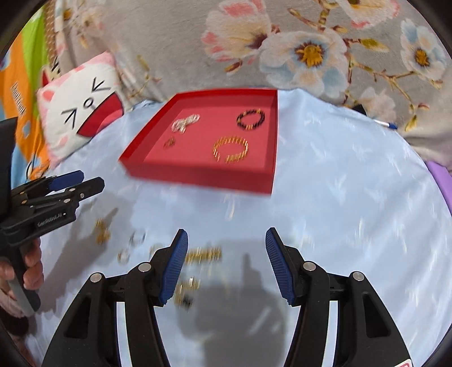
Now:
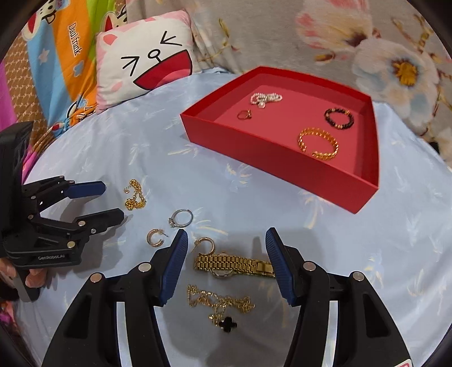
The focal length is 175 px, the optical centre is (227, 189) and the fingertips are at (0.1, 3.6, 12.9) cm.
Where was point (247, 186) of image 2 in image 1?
[178, 202]
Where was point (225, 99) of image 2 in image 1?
[152, 133]
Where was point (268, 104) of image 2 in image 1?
[188, 127]
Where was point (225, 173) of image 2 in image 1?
[160, 197]
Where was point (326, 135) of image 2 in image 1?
[237, 139]
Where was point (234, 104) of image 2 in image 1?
[160, 136]
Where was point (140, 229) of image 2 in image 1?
[111, 255]
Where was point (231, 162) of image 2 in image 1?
[164, 187]
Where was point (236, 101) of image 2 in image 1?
[161, 133]
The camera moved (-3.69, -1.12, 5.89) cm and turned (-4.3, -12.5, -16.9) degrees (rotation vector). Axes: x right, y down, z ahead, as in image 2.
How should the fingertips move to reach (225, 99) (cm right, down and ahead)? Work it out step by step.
Same point in image 1: (152, 133)
Lens distortion: too large to triangulate
Depth ~ 26.9 cm
Right of the camera ~ -0.2 cm
Down from the camera ~ -15.4 cm
Offset = (right, down, depth) - fingertips = (-0.2, -15.4, 26.9) - (0.1, 3.6, 12.9) = (-0.3, -19.0, 14.0) cm
Would the fingertips close on that exact spot? no
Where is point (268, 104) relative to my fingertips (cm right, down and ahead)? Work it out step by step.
Same point in image 1: (188, 127)
Lens distortion: too large to triangulate
Depth ~ 28.5 cm
Right of the camera ~ 7.5 cm
Down from the camera ~ -15.4 cm
Offset = (right, down, depth) - fingertips = (7.5, -15.4, 28.5) - (0.1, 3.6, 12.9) = (7.4, -19.0, 15.6) cm
Would the fingertips close on that exact spot? no
